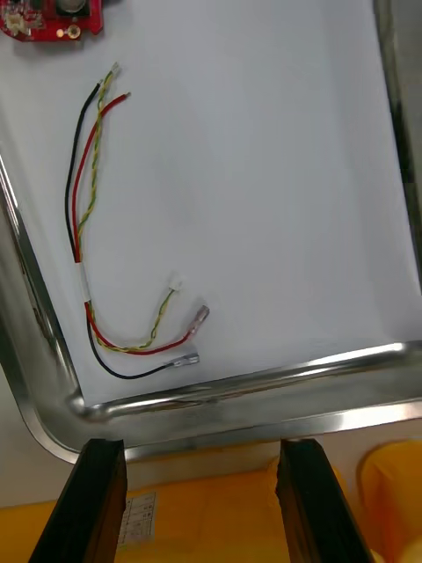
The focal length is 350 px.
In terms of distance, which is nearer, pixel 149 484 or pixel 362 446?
pixel 362 446

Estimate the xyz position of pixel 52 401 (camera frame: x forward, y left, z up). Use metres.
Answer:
(0.207, 0.091, -0.072)

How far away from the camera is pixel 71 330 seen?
215 millimetres

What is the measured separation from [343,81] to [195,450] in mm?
208

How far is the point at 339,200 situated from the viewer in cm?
18.3

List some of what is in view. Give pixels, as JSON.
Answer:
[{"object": "cable", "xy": [93, 163]}]

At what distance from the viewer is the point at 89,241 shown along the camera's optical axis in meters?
0.201

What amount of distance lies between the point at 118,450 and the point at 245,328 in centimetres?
11.9

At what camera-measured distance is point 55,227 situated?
20.1 cm

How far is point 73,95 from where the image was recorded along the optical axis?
184mm

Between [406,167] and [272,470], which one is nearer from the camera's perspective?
[406,167]

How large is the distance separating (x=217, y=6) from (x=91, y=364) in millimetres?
210

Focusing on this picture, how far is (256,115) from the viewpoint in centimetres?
17.8

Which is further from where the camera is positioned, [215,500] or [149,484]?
[149,484]

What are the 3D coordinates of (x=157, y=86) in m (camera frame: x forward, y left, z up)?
(0.180, 0.024, 0.102)

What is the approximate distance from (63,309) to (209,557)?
15.4 centimetres

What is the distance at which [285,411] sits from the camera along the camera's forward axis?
187 millimetres

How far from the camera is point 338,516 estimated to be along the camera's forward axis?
0.250 feet
